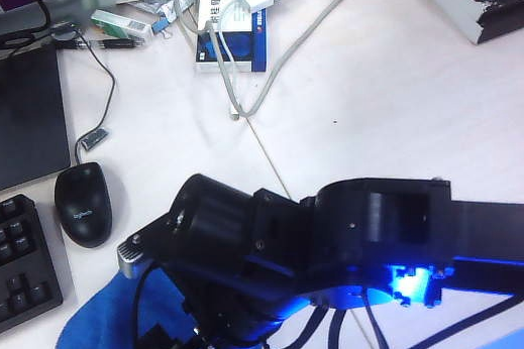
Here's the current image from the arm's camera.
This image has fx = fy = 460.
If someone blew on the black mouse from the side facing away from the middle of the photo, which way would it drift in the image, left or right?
right
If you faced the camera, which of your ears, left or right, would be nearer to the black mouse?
right
